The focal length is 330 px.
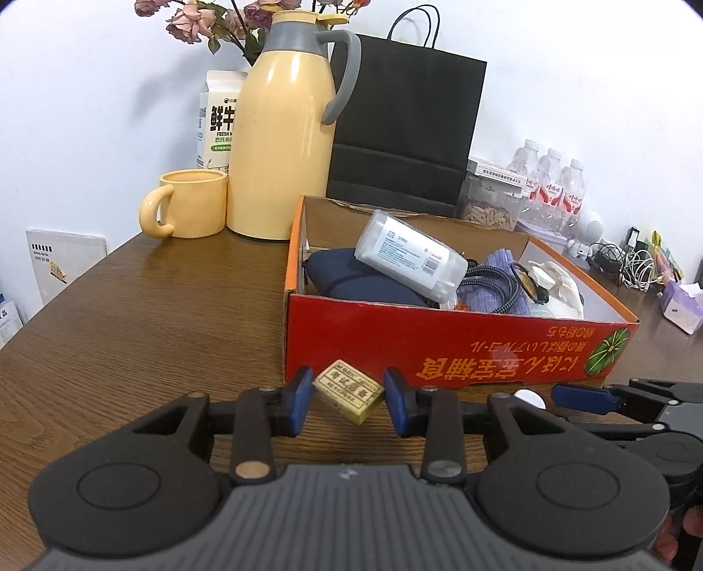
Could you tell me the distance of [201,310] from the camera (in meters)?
0.265

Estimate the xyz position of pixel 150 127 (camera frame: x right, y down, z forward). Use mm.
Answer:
(-447, -372, 568)

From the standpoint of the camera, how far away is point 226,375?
0.207 metres

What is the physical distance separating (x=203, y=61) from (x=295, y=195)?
1.458 ft

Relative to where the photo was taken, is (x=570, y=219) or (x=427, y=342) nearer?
(x=427, y=342)

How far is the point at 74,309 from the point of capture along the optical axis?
0.739 ft

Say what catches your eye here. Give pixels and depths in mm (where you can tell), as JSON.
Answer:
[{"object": "clear plastic bottle", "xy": [409, 255]}, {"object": "yellow thermos jug", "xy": [281, 145], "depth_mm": 362}, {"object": "red cardboard box", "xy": [440, 347], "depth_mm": 199}, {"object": "small tan labelled block", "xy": [347, 390], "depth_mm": 144}, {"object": "yellow mug", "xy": [189, 204], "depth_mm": 368}, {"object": "black paper bag", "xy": [404, 128], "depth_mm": 480}]

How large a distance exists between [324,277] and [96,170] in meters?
0.771

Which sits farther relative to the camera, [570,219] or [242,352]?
[570,219]

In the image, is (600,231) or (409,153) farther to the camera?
(600,231)

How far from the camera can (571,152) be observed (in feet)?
1.853

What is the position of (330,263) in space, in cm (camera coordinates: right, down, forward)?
(-1.6, -2.6, 27.9)

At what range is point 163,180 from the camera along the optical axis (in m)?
0.352

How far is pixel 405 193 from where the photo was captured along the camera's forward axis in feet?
1.733

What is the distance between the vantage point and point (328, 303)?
0.174 meters

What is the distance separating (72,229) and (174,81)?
52.9 centimetres

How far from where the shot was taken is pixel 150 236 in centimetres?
34.7

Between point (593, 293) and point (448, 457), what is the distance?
0.346 meters
